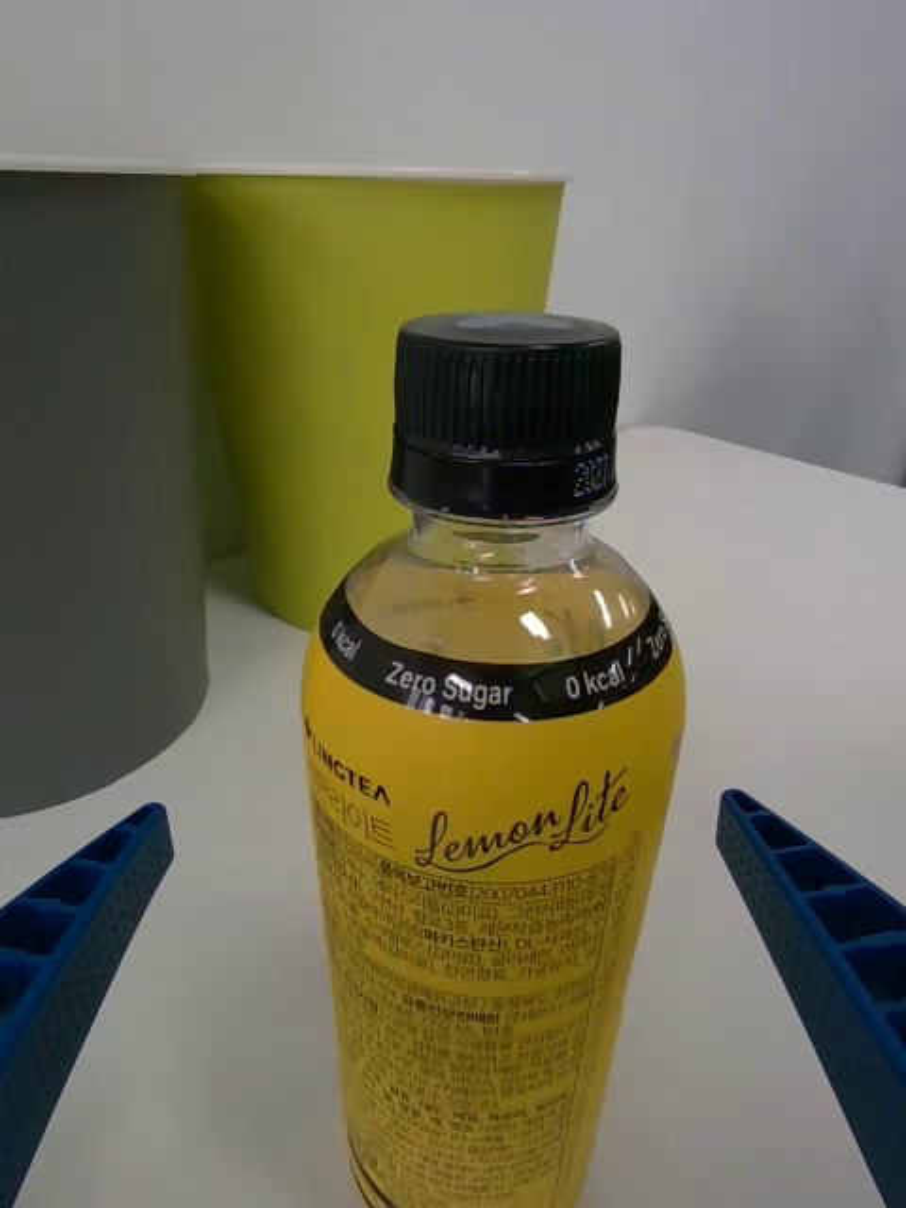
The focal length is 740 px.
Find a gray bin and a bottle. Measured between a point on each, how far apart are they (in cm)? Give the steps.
Gray bin: pixel (102, 606), depth ≈ 28.5 cm
Bottle: pixel (491, 740), depth ≈ 9.7 cm
Difference in the image plane ≈ 14.0 cm
Depth difference = 28.5 - 9.7 = 18.8 cm
Distance = √(difference in the image plane² + depth difference²) = √(14.0² + 18.8²) = 23.4 cm
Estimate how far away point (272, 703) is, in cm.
37.5
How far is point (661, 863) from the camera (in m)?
0.286
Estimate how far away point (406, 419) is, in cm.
9.7
